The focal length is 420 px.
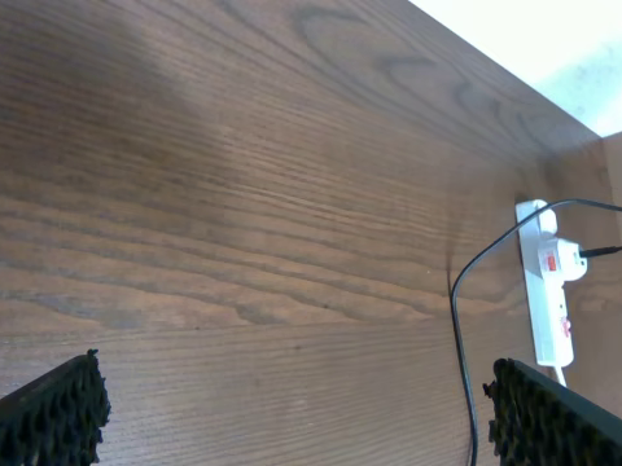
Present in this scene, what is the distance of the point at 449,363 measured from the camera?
399 mm

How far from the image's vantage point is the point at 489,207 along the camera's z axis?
1.655ft

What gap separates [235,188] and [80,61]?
113 millimetres

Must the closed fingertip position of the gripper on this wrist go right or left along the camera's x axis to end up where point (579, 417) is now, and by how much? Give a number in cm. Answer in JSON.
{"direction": "right", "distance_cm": 4.7}

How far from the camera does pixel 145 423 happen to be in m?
0.22

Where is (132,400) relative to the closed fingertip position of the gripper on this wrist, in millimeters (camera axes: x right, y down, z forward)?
(-92, 54, 124)

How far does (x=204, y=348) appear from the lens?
0.25m

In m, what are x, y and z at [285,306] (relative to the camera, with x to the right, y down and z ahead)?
(-0.018, 0.050, 0.291)

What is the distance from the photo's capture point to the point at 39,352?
197 millimetres

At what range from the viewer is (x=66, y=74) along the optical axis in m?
0.23

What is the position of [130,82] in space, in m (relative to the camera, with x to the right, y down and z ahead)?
(-0.107, -0.090, 0.248)

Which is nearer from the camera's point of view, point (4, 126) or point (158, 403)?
point (4, 126)

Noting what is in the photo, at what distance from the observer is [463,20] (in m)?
0.51

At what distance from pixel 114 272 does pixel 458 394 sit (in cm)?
33.1

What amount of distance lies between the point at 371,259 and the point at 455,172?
0.18 m

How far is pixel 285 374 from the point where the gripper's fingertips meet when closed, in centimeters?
19.7

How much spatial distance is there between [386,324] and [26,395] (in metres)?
0.31

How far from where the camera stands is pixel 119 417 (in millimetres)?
214

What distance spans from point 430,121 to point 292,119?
0.20 m

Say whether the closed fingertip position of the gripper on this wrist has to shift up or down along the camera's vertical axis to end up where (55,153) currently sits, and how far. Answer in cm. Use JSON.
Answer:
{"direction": "up", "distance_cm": 7.5}

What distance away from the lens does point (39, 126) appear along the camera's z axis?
0.701 feet

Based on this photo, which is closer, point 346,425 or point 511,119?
point 346,425

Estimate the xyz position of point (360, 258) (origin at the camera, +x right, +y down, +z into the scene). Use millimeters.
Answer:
(41, 21, 347)

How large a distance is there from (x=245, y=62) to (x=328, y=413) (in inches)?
10.25

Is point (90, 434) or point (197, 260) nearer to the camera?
point (90, 434)

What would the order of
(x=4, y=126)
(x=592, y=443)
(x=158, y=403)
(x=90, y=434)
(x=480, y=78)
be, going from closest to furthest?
(x=592, y=443), (x=90, y=434), (x=4, y=126), (x=158, y=403), (x=480, y=78)

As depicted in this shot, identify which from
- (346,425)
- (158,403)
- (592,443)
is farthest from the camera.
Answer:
(346,425)
